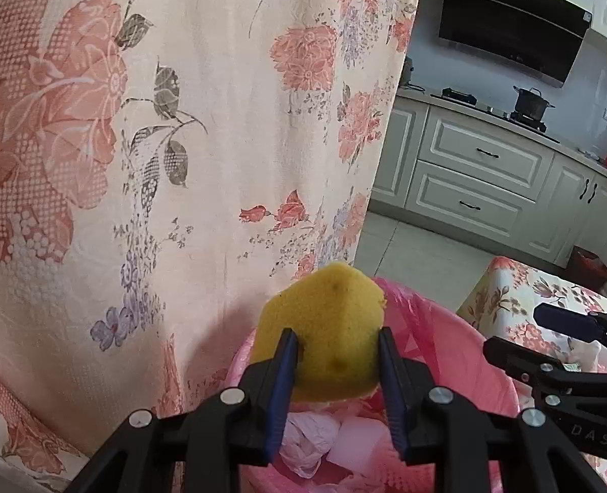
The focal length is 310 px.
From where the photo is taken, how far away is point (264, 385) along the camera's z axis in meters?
0.083

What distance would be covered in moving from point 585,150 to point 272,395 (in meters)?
2.441

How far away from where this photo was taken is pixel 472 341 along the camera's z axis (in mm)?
254

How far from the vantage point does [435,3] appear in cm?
147.4

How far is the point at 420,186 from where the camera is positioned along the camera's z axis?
65.55 inches

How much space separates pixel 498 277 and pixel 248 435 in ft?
1.718

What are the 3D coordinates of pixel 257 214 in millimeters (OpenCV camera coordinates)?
(-42, -29, 282)

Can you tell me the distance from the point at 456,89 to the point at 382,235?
3.740 ft

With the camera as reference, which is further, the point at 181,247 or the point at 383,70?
the point at 383,70

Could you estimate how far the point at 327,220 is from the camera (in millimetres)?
453

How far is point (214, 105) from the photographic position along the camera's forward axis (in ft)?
0.601

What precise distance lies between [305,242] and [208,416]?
0.981 feet

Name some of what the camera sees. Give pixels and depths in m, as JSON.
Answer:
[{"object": "sponge", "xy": [333, 334], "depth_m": 0.107}]

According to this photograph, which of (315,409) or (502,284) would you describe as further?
(502,284)

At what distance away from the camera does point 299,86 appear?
9.62 inches

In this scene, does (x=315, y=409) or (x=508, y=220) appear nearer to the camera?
(x=315, y=409)

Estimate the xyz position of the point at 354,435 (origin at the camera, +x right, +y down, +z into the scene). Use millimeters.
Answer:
(55, 218, 311)

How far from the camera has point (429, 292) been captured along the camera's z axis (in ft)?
4.374
